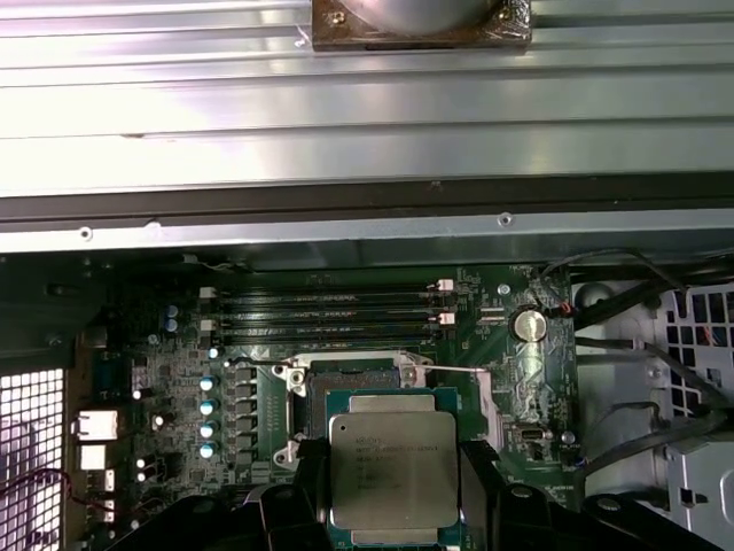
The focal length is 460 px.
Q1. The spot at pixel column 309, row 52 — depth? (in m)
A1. About 0.335 m.

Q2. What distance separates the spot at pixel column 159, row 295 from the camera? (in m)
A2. About 0.296 m.

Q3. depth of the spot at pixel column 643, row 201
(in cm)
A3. About 14.7 cm.

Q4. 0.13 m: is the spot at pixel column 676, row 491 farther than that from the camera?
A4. Yep.

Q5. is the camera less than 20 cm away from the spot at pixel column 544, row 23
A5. Nope.

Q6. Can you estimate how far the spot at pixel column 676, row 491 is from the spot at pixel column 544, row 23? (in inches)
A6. About 12.4 in.

